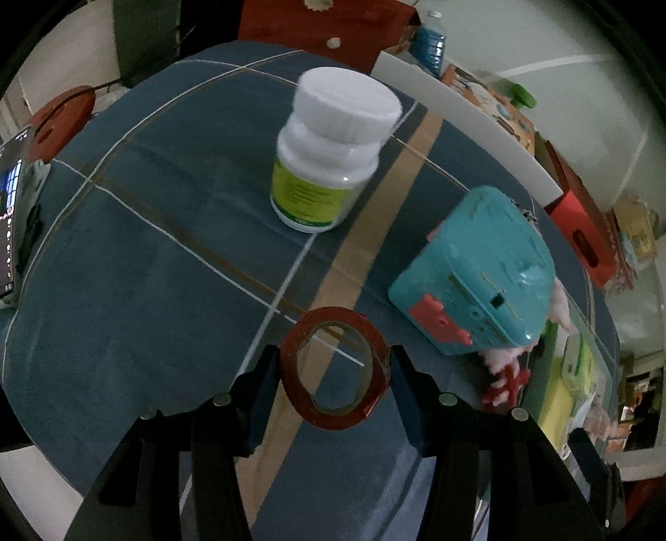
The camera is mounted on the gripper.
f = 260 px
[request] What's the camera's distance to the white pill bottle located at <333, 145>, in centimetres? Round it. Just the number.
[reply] 11
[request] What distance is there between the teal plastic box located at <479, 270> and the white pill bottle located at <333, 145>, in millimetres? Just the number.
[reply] 88
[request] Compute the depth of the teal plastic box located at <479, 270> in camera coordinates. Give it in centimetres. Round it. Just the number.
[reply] 10
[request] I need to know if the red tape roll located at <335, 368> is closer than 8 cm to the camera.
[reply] Nope
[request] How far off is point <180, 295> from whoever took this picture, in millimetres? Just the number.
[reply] 137
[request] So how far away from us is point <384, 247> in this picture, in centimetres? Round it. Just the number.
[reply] 19
